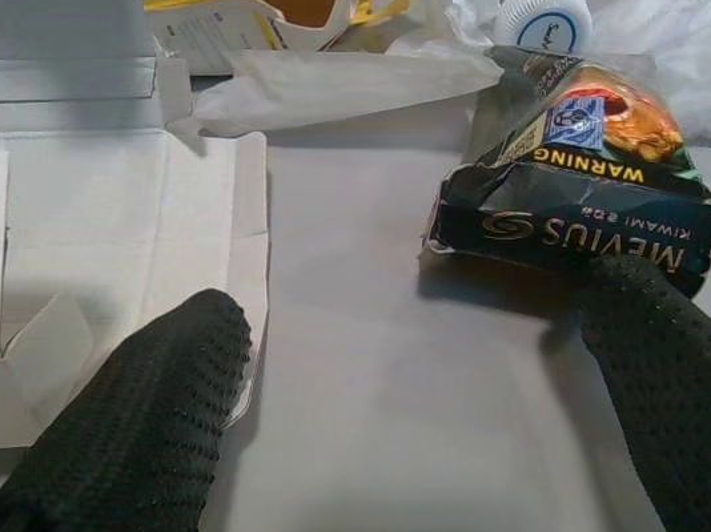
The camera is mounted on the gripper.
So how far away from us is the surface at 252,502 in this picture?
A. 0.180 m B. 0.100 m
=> B.
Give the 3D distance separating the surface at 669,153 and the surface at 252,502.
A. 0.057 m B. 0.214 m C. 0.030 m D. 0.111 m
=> D.
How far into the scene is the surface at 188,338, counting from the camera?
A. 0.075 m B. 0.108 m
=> A.
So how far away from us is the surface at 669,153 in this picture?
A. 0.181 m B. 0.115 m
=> B.
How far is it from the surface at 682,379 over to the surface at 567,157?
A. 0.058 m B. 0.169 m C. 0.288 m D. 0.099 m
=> A.
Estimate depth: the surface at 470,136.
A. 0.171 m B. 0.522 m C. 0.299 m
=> A.
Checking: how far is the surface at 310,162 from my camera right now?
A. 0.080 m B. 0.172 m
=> B.
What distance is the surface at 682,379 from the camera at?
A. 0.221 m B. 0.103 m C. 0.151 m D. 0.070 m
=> D.
